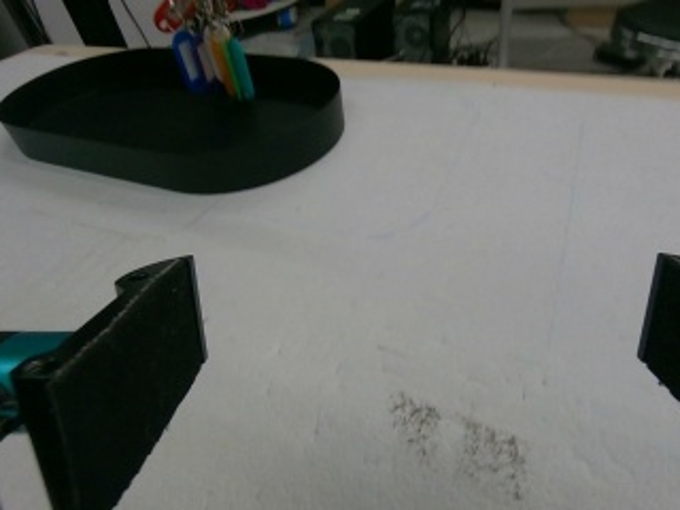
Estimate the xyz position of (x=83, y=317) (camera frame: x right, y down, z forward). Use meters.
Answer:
(-0.124, 0.031, 0.233)

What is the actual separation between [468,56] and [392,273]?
1.91 m

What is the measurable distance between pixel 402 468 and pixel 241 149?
0.20m

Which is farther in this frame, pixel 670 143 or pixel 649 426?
pixel 670 143

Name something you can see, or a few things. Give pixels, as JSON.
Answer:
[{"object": "black oval tray", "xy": [185, 149]}]

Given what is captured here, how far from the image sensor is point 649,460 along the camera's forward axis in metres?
0.14

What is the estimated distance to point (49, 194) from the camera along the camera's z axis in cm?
33.1

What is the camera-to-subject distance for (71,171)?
351mm

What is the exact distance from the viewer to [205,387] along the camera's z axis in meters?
0.19

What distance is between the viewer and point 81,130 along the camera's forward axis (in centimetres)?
40.4

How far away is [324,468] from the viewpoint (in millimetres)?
161

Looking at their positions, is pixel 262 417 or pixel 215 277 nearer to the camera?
pixel 262 417

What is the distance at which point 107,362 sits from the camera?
0.217 feet

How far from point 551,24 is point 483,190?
236.0 cm

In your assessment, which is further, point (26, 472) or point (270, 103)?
point (270, 103)

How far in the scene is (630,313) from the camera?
0.616 feet

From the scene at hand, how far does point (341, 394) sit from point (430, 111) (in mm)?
242

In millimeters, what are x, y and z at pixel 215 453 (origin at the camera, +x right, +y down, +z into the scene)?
(-45, 73, 172)
